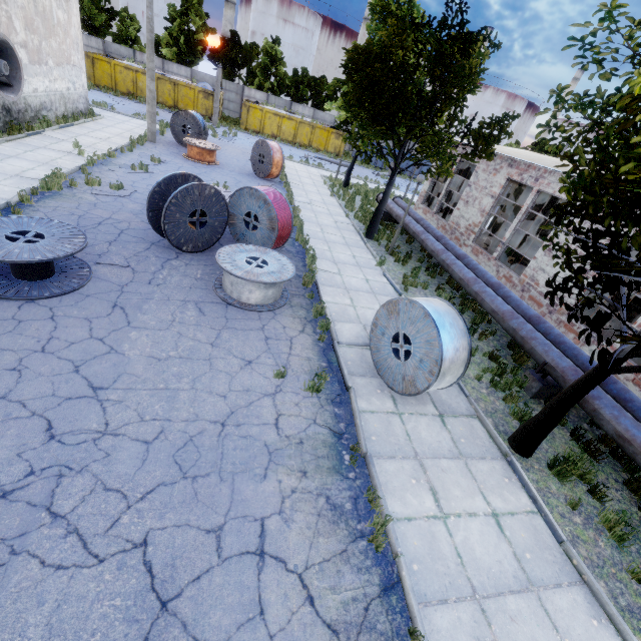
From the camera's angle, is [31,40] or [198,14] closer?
[31,40]

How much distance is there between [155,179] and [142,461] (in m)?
13.5

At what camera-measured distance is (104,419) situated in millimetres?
4867

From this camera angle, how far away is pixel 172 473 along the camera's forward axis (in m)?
4.51

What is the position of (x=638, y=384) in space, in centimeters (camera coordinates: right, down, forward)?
(888, 178, 895)

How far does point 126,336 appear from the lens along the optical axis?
20.8 feet

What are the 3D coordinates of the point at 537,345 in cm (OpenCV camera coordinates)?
(569, 64, 841)

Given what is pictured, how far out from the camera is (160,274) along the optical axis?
8352 mm

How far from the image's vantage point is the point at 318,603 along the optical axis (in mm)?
3783

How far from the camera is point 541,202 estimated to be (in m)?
15.9

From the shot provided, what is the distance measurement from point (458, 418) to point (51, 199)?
13.2 m

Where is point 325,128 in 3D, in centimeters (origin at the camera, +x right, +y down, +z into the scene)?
(50, -2113, 3531)

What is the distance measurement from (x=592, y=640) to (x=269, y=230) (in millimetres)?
10496

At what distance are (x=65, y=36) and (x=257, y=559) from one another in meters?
25.7

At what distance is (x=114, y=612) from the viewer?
3.28 meters

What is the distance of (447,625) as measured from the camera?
3.95 m

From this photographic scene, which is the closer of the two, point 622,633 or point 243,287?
point 622,633

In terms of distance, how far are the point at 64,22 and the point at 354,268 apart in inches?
810

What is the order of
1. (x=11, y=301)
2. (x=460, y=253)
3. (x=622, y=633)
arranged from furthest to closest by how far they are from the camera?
(x=460, y=253)
(x=11, y=301)
(x=622, y=633)

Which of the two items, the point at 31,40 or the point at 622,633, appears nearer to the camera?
the point at 622,633

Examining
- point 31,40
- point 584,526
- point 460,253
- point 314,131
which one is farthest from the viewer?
point 314,131

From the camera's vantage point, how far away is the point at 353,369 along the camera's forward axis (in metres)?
7.40

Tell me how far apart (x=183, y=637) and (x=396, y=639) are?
2.36 metres
